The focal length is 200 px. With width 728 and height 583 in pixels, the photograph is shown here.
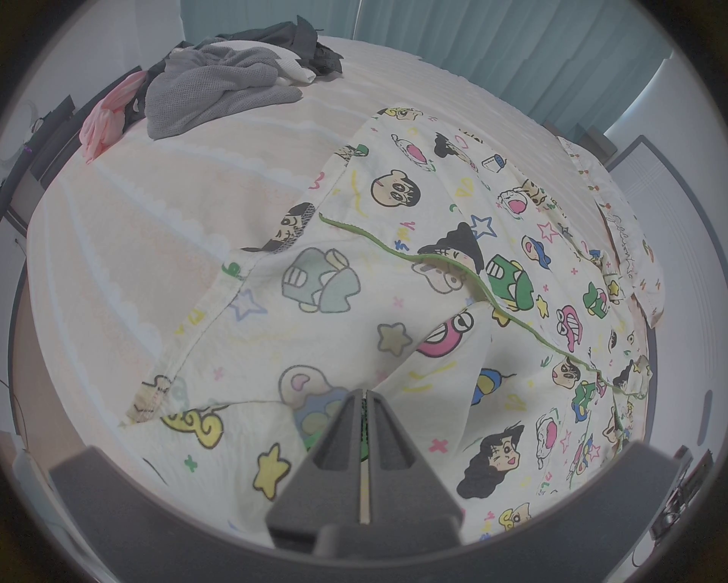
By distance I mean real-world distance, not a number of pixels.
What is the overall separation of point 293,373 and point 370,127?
0.798ft

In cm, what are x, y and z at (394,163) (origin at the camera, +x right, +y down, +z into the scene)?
(2.9, -11.7, 16.0)

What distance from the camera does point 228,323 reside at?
99 mm

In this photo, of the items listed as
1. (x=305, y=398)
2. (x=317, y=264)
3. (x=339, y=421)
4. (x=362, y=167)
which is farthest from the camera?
(x=362, y=167)

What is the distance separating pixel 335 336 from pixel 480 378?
95 mm

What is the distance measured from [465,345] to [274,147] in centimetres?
22.8

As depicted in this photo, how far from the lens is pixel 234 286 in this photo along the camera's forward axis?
105mm

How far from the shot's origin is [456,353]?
0.10 metres

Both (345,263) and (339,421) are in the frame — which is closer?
(339,421)

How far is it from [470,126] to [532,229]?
0.755 ft

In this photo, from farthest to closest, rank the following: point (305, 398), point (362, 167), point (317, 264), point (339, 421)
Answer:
point (362, 167) > point (317, 264) > point (305, 398) > point (339, 421)

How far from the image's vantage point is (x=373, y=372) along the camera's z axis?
104 mm

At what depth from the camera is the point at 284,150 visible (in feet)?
0.50

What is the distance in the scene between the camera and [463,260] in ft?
0.38

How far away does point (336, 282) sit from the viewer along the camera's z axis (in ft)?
0.39

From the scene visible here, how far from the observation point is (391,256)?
130 mm

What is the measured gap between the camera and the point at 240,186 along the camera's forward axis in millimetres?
133

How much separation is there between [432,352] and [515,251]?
128 millimetres

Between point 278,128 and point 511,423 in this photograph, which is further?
point 278,128

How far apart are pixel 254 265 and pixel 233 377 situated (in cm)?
6.3

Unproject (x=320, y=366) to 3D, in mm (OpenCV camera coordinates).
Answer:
(-23, 40, 101)

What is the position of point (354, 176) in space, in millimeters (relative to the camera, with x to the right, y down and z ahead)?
(-6, -91, 142)

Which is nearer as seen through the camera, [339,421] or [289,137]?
[339,421]
